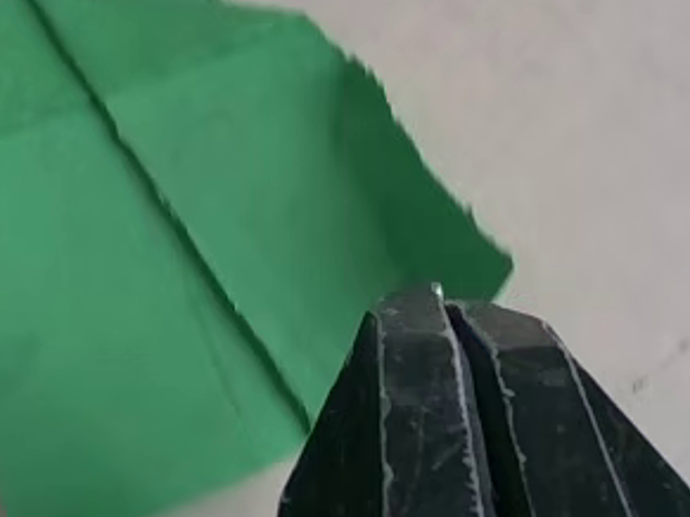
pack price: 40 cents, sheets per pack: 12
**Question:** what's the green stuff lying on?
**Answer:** a pale, off-white surface

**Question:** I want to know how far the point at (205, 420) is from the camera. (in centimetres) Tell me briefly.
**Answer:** I'd estimate 13.6 cm.

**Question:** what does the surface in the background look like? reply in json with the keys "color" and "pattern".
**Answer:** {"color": "off-white", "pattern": "mostly plain"}

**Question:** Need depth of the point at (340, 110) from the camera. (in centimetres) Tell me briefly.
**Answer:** I'd estimate 16.5 cm.

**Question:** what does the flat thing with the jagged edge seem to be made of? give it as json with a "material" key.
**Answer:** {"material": "paper"}

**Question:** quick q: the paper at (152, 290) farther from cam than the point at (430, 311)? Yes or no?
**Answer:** Yes

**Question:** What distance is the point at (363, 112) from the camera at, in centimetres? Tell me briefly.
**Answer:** 16.4 cm from the camera.

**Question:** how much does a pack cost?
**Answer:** a pack costs 40 cents.

